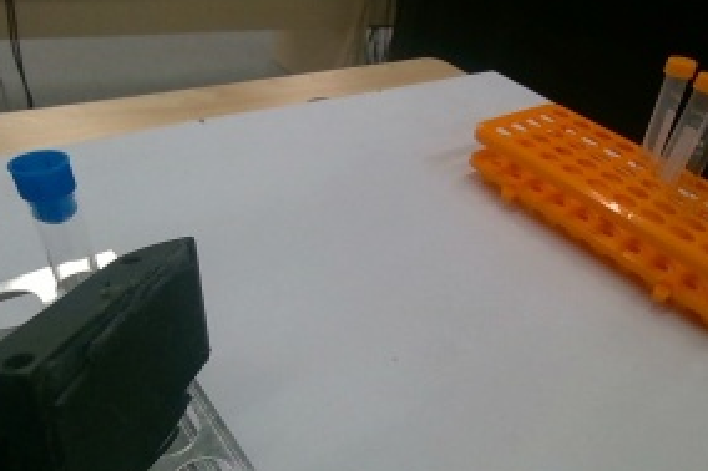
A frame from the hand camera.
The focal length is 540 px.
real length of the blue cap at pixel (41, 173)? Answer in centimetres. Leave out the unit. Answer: 2.2
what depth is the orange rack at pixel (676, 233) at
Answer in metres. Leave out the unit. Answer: 0.370
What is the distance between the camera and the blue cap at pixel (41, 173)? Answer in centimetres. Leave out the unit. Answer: 16.0
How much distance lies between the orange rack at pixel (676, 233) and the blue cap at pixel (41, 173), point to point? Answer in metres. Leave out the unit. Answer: 0.360
